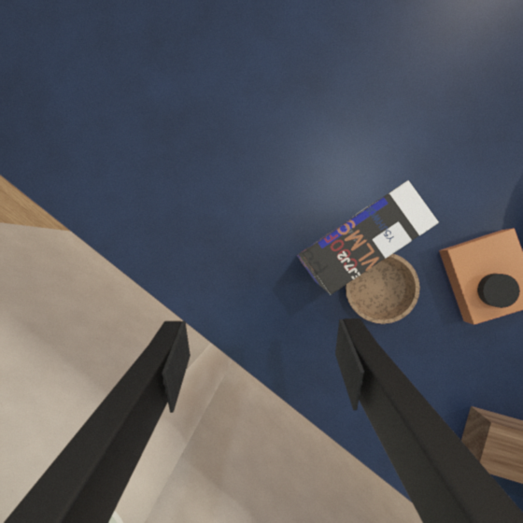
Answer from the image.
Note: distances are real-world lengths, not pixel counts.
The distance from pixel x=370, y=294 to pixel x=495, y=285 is 111 mm.
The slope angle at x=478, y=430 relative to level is 90 degrees.
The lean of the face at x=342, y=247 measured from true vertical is 90 degrees.
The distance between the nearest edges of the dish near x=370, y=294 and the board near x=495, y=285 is 37 mm.
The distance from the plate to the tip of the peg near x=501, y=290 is 9 mm.
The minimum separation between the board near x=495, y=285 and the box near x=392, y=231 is 61 mm.
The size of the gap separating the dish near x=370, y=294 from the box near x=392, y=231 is 6 mm.
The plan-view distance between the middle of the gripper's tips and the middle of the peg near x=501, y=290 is 211 mm.
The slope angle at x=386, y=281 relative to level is 0 degrees.
